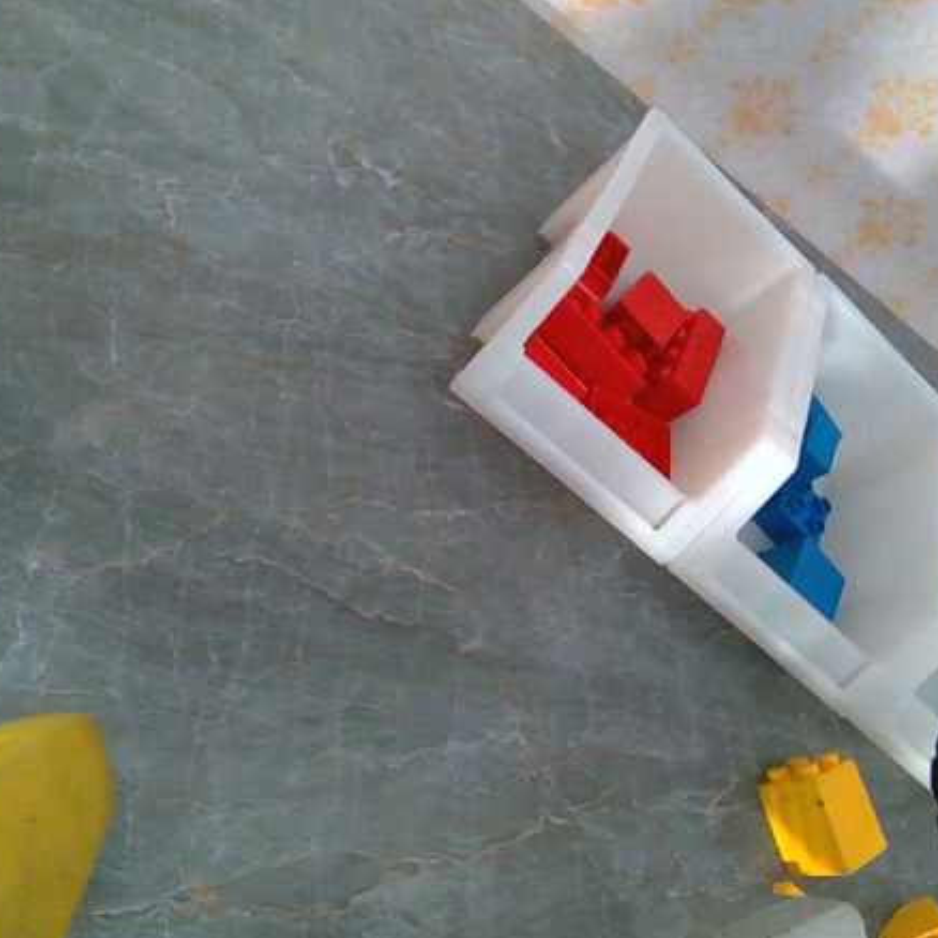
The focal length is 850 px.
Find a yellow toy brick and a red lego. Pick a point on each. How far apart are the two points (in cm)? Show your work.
Yellow toy brick: pixel (823, 819), depth: about 35.0 cm
Red lego: pixel (647, 311), depth: about 41.2 cm
Gap in the image plane: about 23.0 cm
Depth gap = 41.2 - 35.0 = 6.2 cm
Distance = sqrt(gap in the image plane^2 + depth gap^2) = sqrt(23.0^2 + 6.2^2) = 23.8 cm
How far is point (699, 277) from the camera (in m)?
0.449
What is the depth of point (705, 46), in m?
0.565
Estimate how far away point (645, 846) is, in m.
0.328
